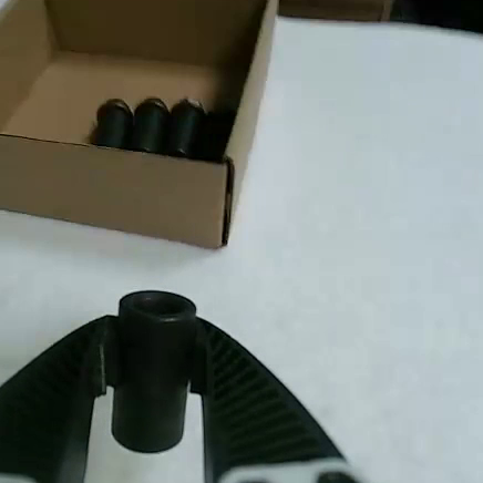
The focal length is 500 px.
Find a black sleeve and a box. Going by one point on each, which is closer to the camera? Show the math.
Black sleeve: pixel (154, 368), depth: about 12.6 cm
Box: pixel (83, 181), depth: about 23.3 cm
Comparison: 12.6 < 23.3
Closer: black sleeve
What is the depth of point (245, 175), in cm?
28.1
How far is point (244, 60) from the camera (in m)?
0.33
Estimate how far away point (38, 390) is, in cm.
10.2
